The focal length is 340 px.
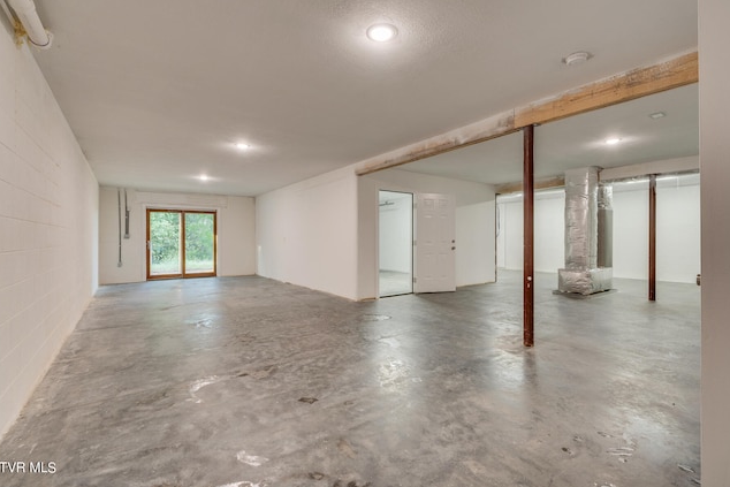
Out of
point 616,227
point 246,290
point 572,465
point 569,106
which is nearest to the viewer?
point 572,465

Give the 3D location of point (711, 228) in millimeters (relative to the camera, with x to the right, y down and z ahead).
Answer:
(1244, -53, 1221)

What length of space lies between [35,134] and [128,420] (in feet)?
7.34

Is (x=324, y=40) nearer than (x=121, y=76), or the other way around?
(x=324, y=40)

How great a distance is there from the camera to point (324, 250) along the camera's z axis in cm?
704

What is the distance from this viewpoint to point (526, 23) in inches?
82.2

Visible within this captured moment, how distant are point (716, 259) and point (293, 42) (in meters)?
2.47

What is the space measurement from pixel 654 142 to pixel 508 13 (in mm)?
4280

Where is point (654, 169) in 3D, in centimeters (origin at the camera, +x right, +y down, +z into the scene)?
(515, -131, 604)

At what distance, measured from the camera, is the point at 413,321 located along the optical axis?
4.58m

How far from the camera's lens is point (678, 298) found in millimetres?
6205

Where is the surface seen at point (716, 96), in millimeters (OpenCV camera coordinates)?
(1239, -518, 1196)

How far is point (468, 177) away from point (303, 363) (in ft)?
19.3

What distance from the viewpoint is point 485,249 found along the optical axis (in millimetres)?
8390

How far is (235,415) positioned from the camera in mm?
2180

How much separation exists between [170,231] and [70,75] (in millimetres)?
7410

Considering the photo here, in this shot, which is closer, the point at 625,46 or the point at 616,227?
the point at 625,46

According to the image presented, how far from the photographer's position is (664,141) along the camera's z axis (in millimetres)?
4733

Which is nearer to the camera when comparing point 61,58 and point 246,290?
point 61,58

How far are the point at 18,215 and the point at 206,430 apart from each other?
6.02 ft

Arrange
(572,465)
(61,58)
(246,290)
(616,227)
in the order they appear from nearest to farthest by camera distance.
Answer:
(572,465) < (61,58) < (246,290) < (616,227)

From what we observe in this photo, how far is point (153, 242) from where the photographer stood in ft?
30.3

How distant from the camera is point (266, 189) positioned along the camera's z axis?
9080mm
